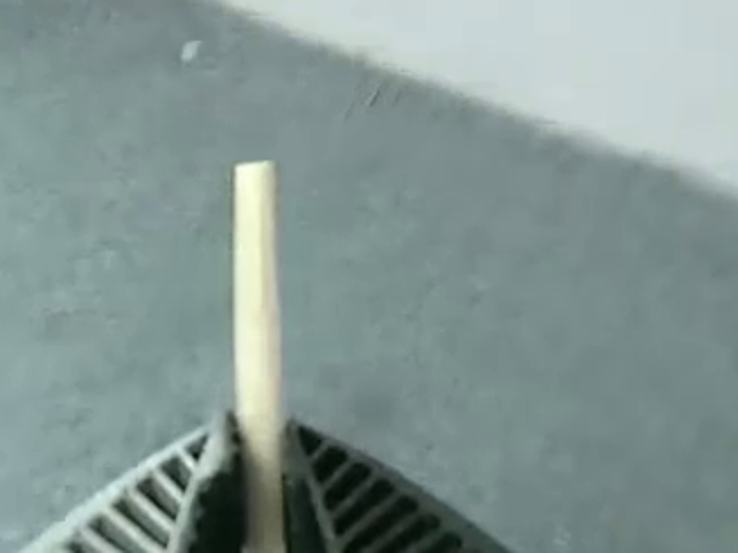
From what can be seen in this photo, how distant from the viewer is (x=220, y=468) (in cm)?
11.9

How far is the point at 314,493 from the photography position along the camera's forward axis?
0.114 metres

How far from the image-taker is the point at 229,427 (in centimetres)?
13.1

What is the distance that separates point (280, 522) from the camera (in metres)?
0.129

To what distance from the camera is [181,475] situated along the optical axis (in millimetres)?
119

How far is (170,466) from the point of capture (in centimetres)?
11.9

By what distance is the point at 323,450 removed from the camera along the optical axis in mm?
123
